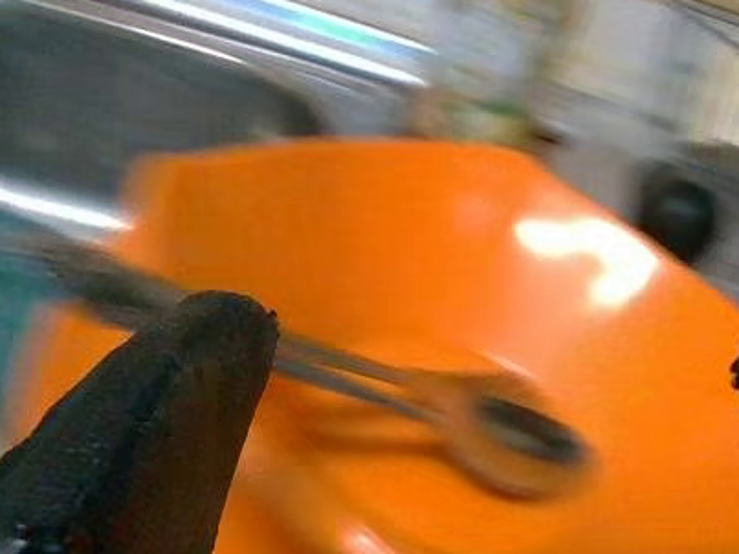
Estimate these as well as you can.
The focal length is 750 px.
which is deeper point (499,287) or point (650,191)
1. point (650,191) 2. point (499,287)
1
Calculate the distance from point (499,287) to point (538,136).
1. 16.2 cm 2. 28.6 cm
2
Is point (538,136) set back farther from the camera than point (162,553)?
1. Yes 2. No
1
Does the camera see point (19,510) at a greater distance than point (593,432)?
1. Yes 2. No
2
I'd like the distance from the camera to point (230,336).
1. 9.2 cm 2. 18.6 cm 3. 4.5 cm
1
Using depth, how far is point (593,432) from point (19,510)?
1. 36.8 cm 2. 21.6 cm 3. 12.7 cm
2
